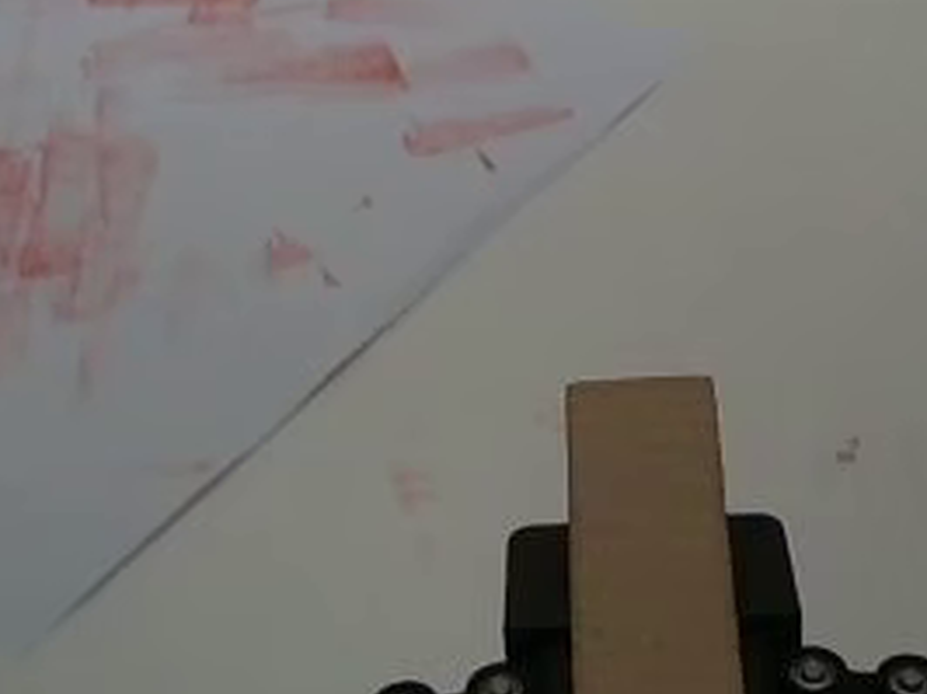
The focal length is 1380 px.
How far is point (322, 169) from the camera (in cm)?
32.6
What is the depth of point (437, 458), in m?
0.28
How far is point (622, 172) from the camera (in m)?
0.33
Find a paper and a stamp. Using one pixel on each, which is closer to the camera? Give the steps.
Paper: at (26, 123), depth ≈ 32.5 cm
Stamp: at (649, 601), depth ≈ 14.9 cm
Comparison: 14.9 < 32.5
Closer to the camera: stamp
